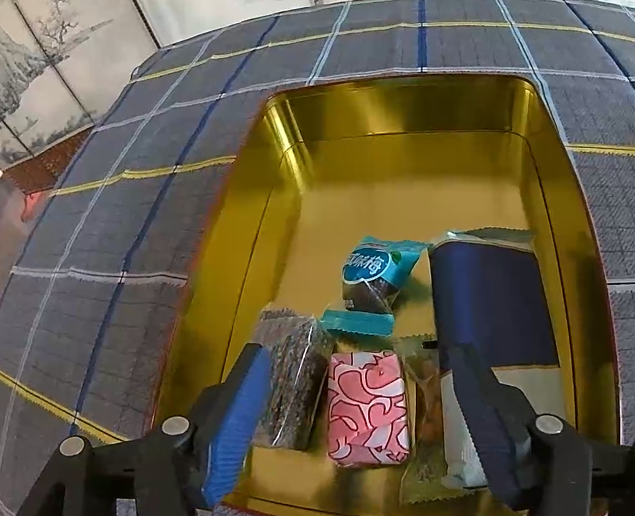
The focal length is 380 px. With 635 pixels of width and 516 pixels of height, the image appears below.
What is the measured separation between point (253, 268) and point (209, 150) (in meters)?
0.143

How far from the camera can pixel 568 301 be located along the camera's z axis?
15.2 centimetres

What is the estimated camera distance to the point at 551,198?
0.175m

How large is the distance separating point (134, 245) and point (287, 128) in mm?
146

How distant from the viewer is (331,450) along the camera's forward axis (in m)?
0.132

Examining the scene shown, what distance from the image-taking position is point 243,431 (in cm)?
8.6

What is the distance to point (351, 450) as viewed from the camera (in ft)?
0.426

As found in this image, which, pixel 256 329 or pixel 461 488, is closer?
pixel 461 488

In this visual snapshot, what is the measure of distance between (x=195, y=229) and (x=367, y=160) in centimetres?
12.8

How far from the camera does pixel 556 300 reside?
15.8 cm

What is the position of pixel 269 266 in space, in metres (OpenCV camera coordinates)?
(-0.028, 0.005, 0.219)

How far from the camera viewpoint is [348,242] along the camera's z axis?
0.704 ft

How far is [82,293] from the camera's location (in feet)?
0.849

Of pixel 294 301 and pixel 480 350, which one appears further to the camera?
pixel 294 301

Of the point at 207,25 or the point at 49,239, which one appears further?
the point at 207,25

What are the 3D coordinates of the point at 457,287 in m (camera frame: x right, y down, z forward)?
(0.058, 0.012, 0.148)

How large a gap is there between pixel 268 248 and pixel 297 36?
31.8 centimetres

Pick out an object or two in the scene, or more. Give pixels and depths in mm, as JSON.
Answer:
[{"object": "dark seeded bar", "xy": [292, 377], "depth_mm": 142}, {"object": "pink-and-white snack", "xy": [367, 406], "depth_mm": 136}, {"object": "navy packet", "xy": [490, 304], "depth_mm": 143}, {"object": "gold tin", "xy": [575, 217], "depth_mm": 138}, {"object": "teal packet", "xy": [377, 267], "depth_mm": 167}]
